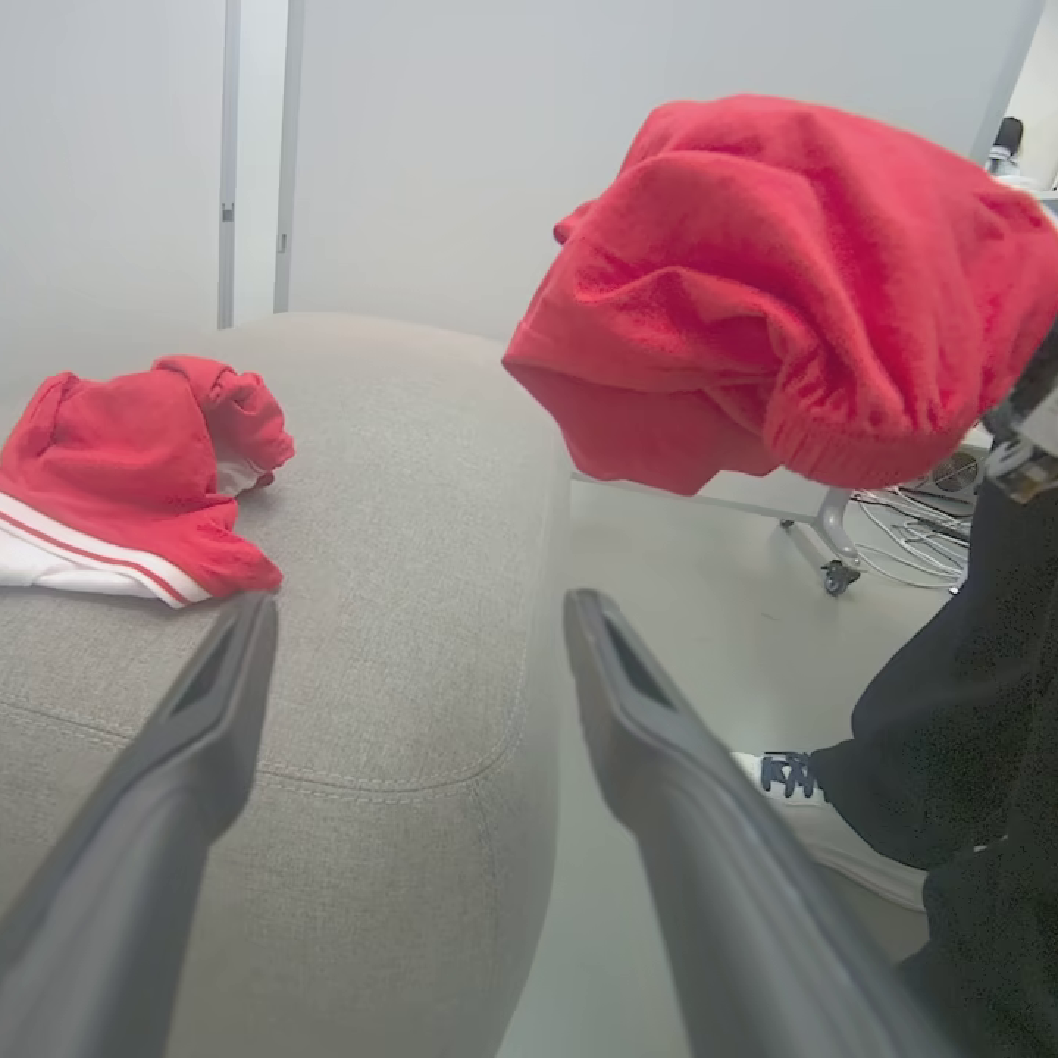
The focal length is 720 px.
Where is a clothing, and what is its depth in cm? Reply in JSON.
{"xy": [794, 306], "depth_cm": 16.2}
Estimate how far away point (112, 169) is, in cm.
108.5
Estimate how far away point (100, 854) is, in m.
0.061
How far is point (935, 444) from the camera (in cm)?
15.4
